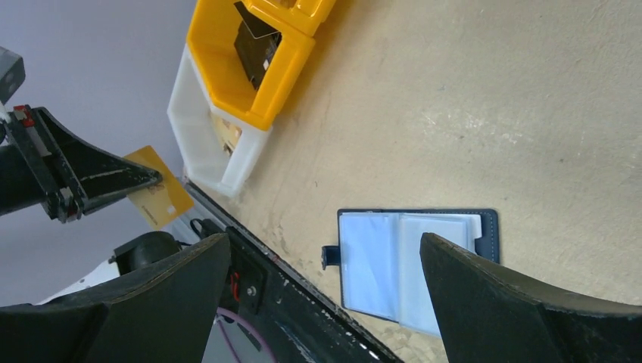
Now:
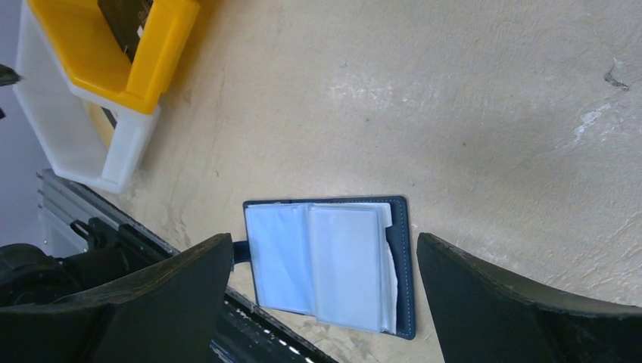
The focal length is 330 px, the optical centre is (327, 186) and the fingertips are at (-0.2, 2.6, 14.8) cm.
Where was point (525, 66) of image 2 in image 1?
[631, 84]
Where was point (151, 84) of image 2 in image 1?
[271, 106]
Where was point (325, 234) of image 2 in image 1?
[414, 241]
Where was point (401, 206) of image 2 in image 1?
[492, 218]
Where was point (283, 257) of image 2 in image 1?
[371, 262]
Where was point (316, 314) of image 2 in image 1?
[398, 319]
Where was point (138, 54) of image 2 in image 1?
[263, 81]
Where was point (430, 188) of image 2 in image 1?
[523, 203]
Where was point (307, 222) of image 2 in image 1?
[397, 230]
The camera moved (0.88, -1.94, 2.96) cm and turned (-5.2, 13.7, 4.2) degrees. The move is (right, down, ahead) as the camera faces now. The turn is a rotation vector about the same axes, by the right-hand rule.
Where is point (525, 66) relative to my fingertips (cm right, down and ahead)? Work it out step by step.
In image 1: (631, 84)
Lens distortion: small, but the parallax is too slight for a reliable depth
Estimated depth ≈ 18.1 cm
Right of the camera = (x − centre x) × depth ÷ focal length = (525 − 327) × 18.1 ÷ 330 = 10.9 cm
Down from the camera = (y − centre y) × depth ÷ focal length = (66 − 186) × 18.1 ÷ 330 = -6.6 cm
Offset = (right, down, depth) − fingertips = (10.9, -6.6, 18.1) − (-0.2, 2.6, 14.8) = (11.1, -9.2, 3.3) cm
Would the fingertips close on that exact spot? no
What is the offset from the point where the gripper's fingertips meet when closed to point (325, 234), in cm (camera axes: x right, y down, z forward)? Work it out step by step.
In image 1: (414, 241)
Lens distortion: small
Corrected for the turn = (414, 241) rotated by (5.2, -13.7, -4.2) degrees = (335, 206)
Disparity in y = 206 − 234 = -28 px
Pixels from centre = 206 − 186 = 20 px
Depth = (focal length × move down − pixels from centre × move ahead) ÷ disparity = (330 × (-1.94) − 20 × 2.96) ÷ (-28) = (-640.2 − 59.2) ÷ (-28) = -699.4 ÷ (-28) = 25.0 cm
Right of the camera = (x − centre x) × depth ÷ focal length = (325 − 327) × 25.0 ÷ 330 = -0.2 cm
Down from the camera = (y − centre y) × depth ÷ focal length = (234 − 186) × 25.0 ÷ 330 = 3.6 cm
Offset = (right, down, depth) − fingertips = (-0.2, 3.6, 25.0) − (-0.2, 2.6, 14.8) = (0.0, 1.0, 10.2) cm
Would the fingertips close on that exact spot? no
